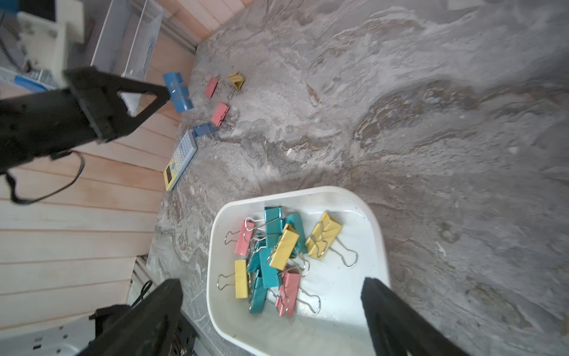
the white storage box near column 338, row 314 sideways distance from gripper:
right by 76 mm
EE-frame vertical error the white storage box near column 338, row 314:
down by 154 mm
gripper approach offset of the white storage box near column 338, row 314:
79 mm
